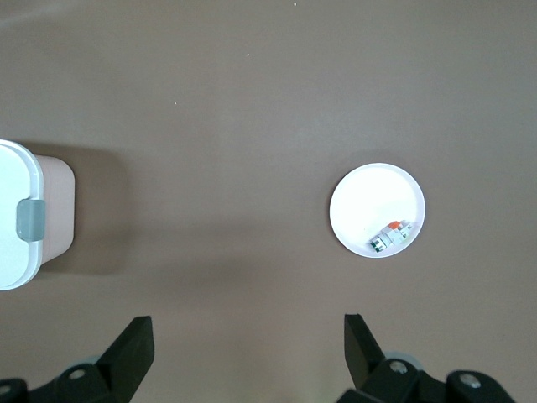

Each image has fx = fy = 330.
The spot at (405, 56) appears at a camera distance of 0.616 meters.
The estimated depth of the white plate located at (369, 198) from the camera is 0.635 meters.
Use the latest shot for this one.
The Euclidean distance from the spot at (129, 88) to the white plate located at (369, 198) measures 0.517 meters.
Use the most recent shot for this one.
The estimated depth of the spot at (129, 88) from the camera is 0.631 meters.
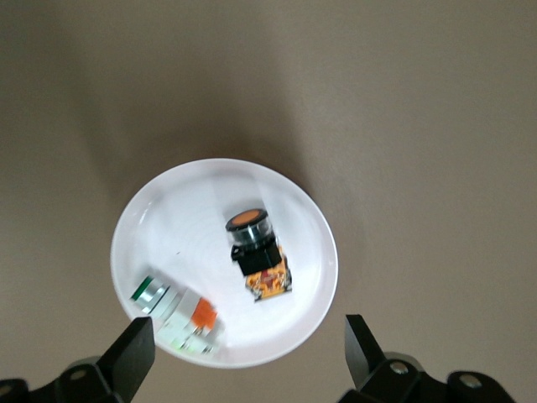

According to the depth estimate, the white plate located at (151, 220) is 0.264 meters from the camera.
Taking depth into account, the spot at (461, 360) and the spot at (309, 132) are 0.257 meters apart.
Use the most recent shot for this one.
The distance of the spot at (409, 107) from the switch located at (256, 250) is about 0.160 meters.
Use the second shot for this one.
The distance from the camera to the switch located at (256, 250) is 0.248 meters.
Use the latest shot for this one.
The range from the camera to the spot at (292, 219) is 0.264 meters.
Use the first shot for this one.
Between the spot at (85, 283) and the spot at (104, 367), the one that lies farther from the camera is the spot at (85, 283).
